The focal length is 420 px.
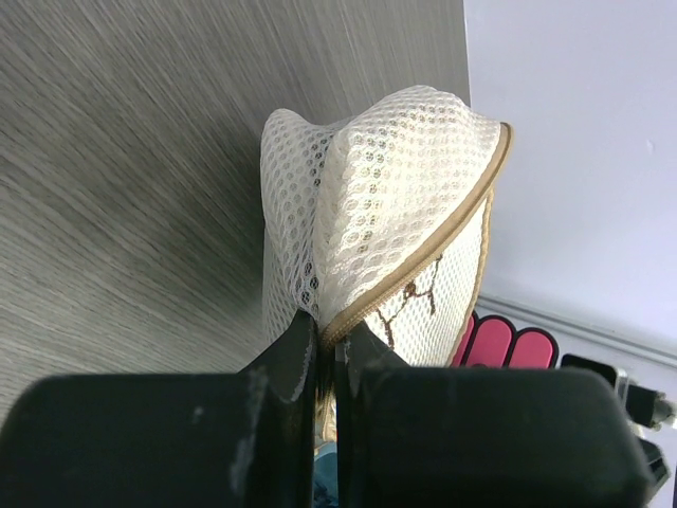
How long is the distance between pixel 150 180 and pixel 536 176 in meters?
0.57

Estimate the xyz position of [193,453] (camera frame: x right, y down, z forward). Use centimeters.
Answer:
(-1.1, 1.4, 3.0)

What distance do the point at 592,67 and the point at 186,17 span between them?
1.435 ft

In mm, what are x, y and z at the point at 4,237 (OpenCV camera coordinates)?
(-123, -7, 151)

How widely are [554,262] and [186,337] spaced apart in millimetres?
714

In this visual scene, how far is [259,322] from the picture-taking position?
29.0 centimetres

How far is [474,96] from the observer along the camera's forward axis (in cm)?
54.6

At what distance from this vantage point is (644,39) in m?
0.40

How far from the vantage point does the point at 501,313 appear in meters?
0.96

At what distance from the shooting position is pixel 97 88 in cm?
16.5

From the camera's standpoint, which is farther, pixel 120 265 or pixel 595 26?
pixel 595 26

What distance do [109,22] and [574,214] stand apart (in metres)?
0.66

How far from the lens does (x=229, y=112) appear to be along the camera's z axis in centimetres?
22.3

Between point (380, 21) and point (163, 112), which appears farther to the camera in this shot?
point (380, 21)

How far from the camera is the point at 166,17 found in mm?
181

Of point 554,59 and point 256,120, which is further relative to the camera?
point 554,59

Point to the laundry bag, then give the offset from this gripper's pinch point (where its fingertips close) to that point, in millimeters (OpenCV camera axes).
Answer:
(391, 213), offset (19, -31, -22)

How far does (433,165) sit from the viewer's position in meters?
0.14
